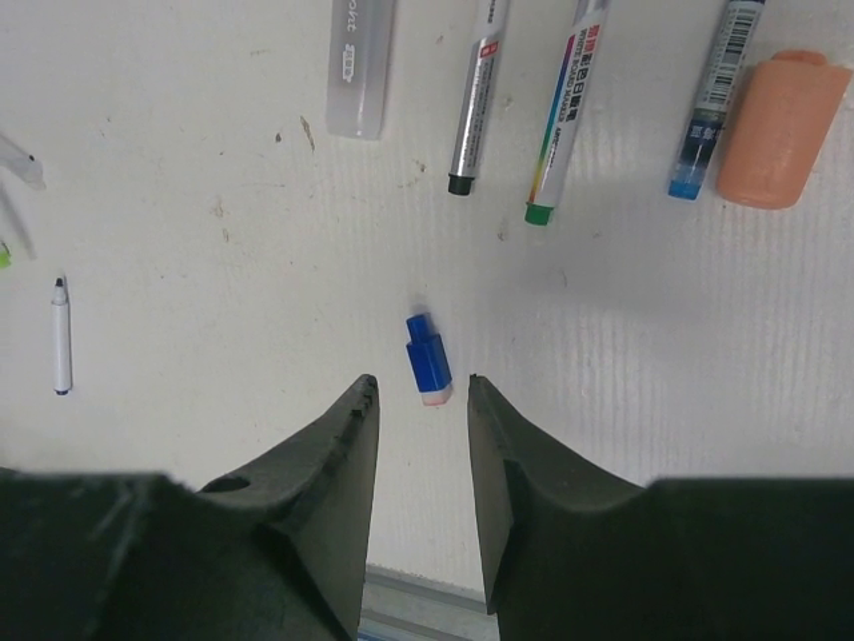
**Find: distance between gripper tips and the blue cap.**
7.6 centimeters

